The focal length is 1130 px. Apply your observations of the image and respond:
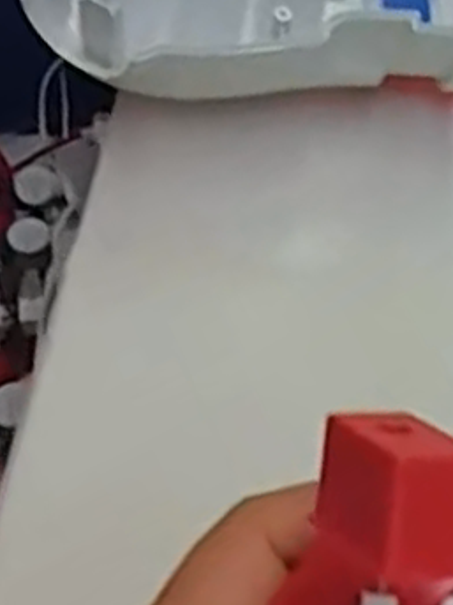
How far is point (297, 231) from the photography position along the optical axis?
31.8cm

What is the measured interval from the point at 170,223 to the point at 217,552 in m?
0.127

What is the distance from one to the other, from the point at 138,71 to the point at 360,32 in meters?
0.062

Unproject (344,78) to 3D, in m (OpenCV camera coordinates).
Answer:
(0.034, -0.065, 0.327)

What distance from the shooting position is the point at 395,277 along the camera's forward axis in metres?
0.313

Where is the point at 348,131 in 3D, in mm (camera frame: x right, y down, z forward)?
(36, -51, 334)

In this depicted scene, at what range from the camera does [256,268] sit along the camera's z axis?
12.28 inches

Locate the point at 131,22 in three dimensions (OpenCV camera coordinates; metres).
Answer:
(-0.031, -0.091, 0.364)

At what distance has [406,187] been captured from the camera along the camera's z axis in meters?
0.328

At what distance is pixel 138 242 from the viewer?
1.041 feet

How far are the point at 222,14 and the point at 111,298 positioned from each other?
0.110 metres

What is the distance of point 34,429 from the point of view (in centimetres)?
29.1

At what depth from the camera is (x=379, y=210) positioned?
12.72 inches

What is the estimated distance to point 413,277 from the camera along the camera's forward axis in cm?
31.3

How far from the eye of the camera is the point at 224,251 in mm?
314

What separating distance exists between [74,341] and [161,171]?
0.057 meters

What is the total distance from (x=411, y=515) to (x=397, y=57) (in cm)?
19.8

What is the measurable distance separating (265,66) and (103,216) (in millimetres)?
62
